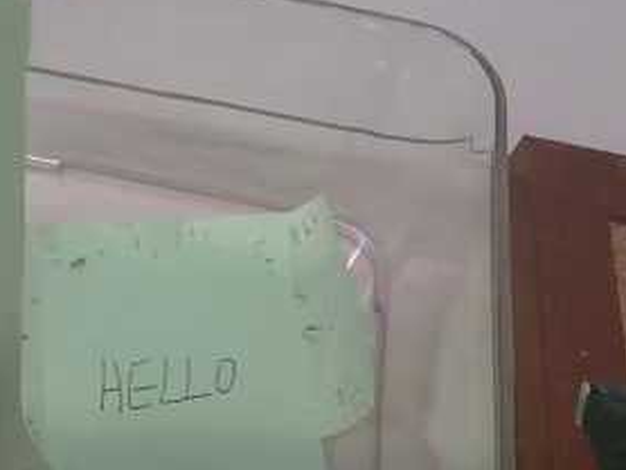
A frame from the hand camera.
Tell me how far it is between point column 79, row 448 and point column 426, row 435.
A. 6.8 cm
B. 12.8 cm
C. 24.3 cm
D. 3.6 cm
A.

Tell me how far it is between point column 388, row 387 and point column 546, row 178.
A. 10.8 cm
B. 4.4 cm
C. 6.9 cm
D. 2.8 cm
C.

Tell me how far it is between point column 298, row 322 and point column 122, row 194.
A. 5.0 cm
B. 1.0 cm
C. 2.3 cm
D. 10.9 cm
A.

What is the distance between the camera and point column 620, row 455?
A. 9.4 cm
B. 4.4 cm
A.

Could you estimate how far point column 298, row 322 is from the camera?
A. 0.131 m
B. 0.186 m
B.

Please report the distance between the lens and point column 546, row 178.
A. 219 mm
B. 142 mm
A.

